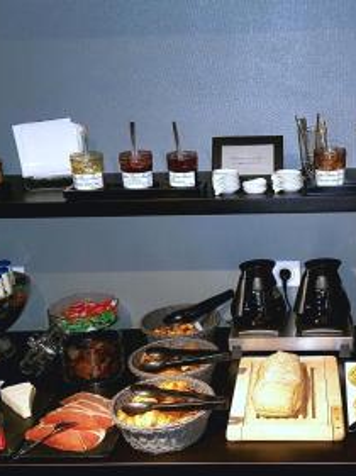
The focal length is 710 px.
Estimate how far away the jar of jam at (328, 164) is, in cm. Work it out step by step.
Opposite edges: (330, 147), (330, 187)
True size ≈ 11.2 cm
Size in pixels = 187 - 147 = 40 px
Distance = focal length × true size / size in pixels = 710 × 11.2 / 40 = 198.8 cm
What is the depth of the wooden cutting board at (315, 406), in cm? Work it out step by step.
Opposite edges: (231, 398), (343, 398)
True size ≈ 28.6 cm
Size in pixels = 343 - 231 = 112 px
Distance = focal length × true size / size in pixels = 710 × 28.6 / 112 = 181.3 cm
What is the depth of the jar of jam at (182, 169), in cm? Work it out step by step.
Opposite edges: (181, 149), (181, 188)
True size ≈ 11.2 cm
Size in pixels = 188 - 149 = 39 px
Distance = focal length × true size / size in pixels = 710 × 11.2 / 39 = 203.9 cm
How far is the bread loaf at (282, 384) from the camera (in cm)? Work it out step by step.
Opposite edges: (279, 351), (278, 418)
True size ≈ 17.1 cm
Size in pixels = √((279 - 278)² + (418 - 351)²) = 67 px
Distance = focal length × true size / size in pixels = 710 × 17.1 / 67 = 181.2 cm
